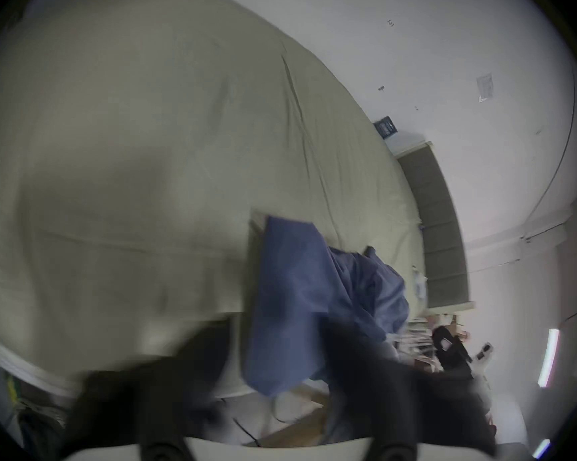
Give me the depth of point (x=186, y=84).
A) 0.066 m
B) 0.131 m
B
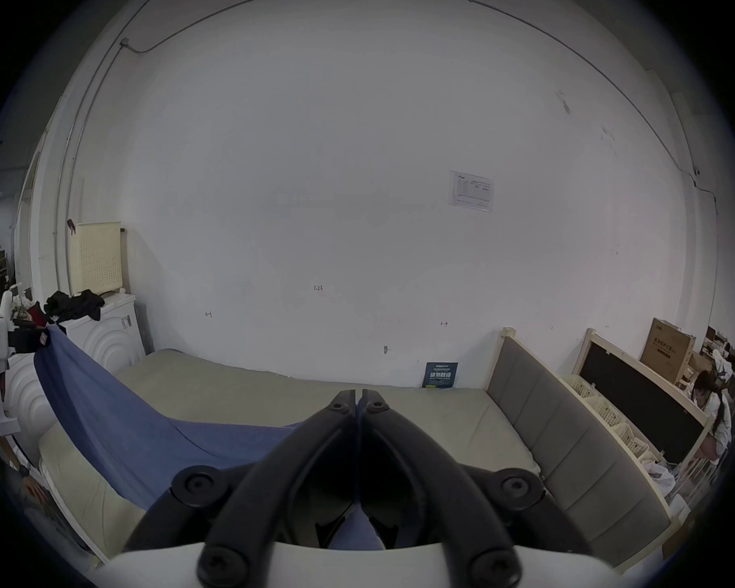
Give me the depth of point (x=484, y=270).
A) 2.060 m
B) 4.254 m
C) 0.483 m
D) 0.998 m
D
